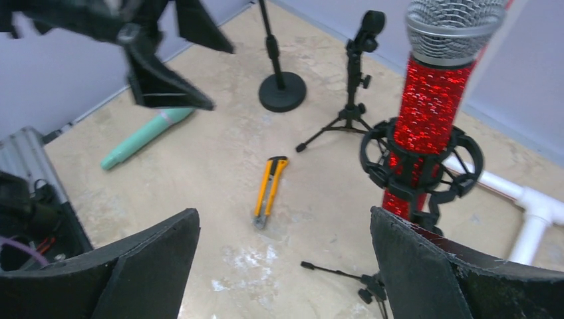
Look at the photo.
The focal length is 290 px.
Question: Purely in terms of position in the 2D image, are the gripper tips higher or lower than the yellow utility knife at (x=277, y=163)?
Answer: Lower

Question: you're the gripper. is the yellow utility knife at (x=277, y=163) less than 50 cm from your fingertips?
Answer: Yes

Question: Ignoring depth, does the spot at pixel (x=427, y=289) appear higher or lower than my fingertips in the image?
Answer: Lower

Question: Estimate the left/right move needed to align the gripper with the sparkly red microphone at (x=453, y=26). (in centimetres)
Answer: Right by 9.1 cm

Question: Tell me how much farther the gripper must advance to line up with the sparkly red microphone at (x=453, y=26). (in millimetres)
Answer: About 75 mm

